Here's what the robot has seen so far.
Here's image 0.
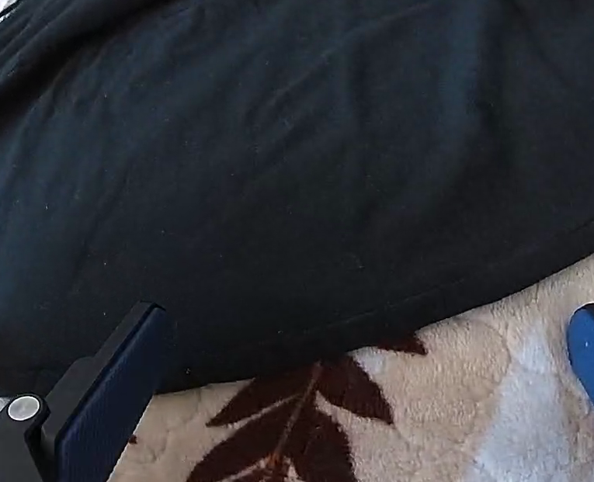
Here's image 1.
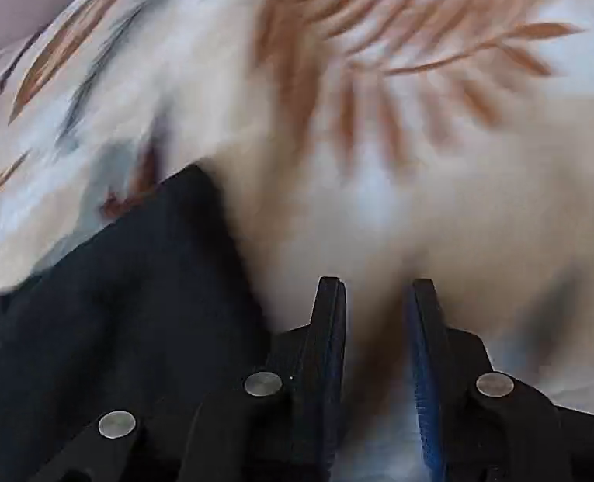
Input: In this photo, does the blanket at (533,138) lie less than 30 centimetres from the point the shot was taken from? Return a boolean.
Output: true
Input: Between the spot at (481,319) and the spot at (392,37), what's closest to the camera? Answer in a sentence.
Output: Comparing the spot at (481,319) and the spot at (392,37), the smaller distance from the camera belongs to the spot at (481,319).
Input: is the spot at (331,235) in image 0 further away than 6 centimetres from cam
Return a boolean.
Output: true
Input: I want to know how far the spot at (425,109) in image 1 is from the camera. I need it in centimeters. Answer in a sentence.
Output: From the lens, the spot at (425,109) in image 1 is about 16.1 centimetres away.
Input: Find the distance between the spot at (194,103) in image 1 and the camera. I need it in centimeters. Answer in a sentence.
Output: The distance from the camera to the spot at (194,103) in image 1 is 20.0 centimetres.
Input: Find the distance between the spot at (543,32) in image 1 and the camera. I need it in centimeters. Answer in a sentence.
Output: The range from the camera to the spot at (543,32) in image 1 is 14.9 centimetres.
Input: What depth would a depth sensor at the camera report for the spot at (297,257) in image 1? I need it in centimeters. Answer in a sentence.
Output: From where the picture was taken, the spot at (297,257) in image 1 is about 15.9 centimetres away.
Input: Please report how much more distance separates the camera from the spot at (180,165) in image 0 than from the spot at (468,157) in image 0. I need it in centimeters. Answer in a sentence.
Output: The depth of the spot at (180,165) in image 0 minus the depth of the spot at (468,157) in image 0 comes out to 2.9 centimetres.
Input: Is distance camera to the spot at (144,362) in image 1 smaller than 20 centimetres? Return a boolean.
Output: true
